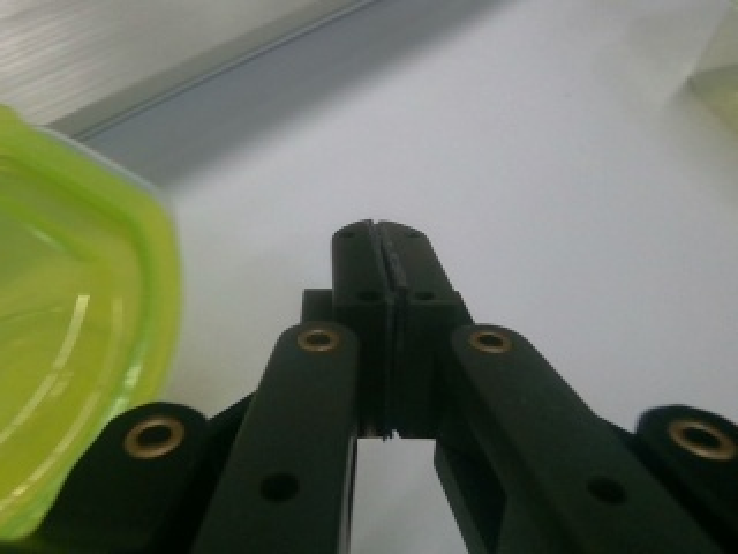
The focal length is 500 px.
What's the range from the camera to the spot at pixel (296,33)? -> 23.8 cm
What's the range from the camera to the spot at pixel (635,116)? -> 24.9 cm
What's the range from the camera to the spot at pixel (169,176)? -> 19.0 cm
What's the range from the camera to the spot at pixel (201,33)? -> 21.3 cm
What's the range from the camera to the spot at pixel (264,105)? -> 21.7 cm
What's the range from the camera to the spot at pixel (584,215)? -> 21.1 cm
